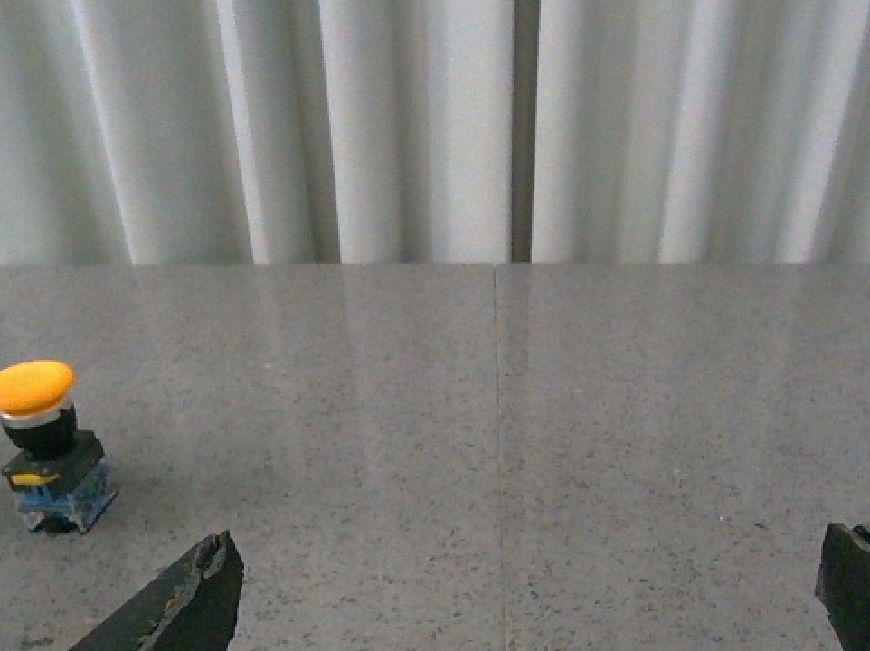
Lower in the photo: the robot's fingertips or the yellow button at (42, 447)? the robot's fingertips
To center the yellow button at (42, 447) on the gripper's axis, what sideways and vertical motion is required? left: 19.5cm / down: 11.6cm
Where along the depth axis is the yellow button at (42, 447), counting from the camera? 32.6cm
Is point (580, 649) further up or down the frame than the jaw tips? down
